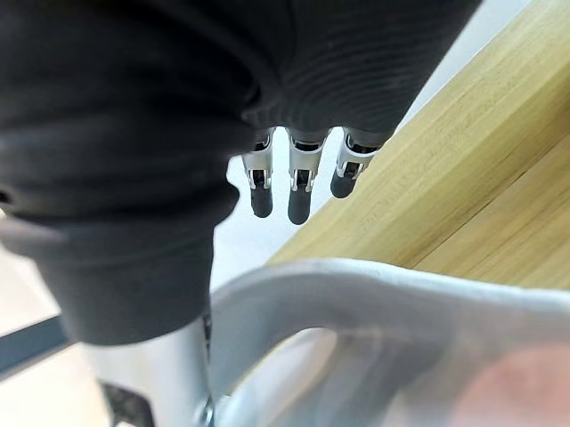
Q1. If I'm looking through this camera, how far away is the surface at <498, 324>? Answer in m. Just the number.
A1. 0.133

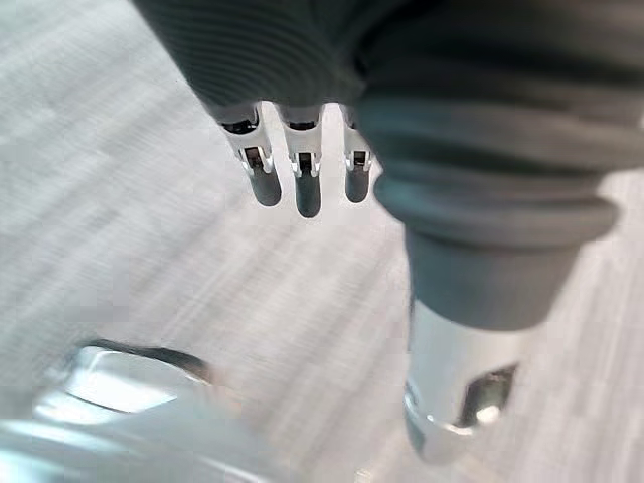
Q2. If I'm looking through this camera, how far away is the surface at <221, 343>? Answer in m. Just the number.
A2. 0.498

